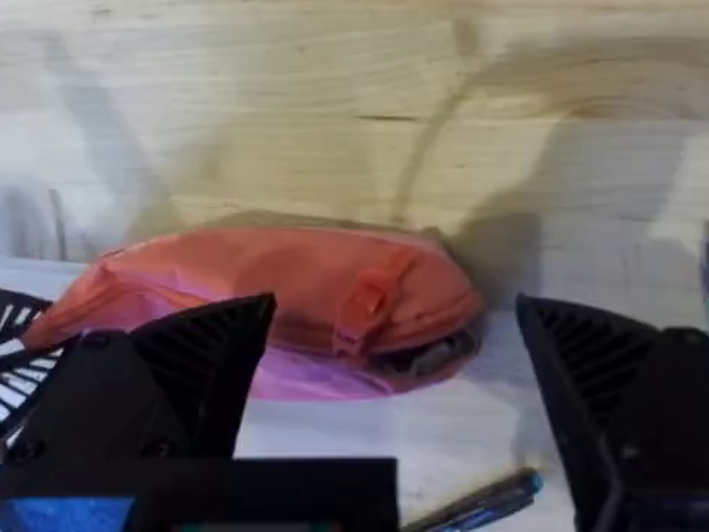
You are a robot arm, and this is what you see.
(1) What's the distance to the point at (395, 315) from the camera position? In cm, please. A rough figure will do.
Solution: 21 cm
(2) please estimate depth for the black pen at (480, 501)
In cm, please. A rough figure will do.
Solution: 29 cm
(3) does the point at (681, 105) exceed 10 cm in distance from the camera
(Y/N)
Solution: Y
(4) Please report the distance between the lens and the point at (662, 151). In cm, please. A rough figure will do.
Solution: 24 cm
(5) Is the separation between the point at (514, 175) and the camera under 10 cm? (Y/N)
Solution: N
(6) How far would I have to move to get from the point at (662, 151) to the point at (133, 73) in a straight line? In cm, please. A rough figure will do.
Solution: 28 cm
